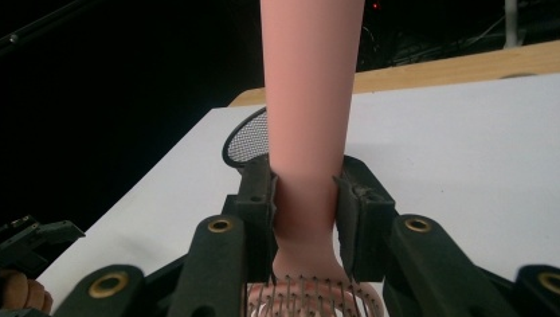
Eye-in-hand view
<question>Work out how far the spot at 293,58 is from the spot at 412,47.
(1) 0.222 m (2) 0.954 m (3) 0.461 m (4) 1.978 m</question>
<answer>(4) 1.978 m</answer>
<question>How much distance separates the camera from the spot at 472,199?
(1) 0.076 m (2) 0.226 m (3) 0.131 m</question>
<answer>(2) 0.226 m</answer>
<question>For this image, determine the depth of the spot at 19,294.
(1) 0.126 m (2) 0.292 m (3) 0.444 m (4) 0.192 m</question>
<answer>(2) 0.292 m</answer>
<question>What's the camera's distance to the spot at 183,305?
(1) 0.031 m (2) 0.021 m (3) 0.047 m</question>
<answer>(3) 0.047 m</answer>
